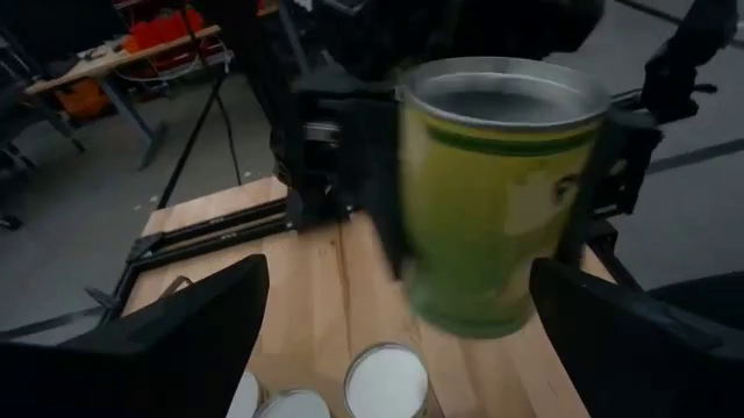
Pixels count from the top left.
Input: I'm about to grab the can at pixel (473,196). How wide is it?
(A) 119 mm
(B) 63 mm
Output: (B) 63 mm
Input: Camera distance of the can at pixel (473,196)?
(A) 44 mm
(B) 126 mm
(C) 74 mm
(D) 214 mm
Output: (B) 126 mm
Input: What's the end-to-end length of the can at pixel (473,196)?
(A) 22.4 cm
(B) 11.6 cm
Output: (B) 11.6 cm
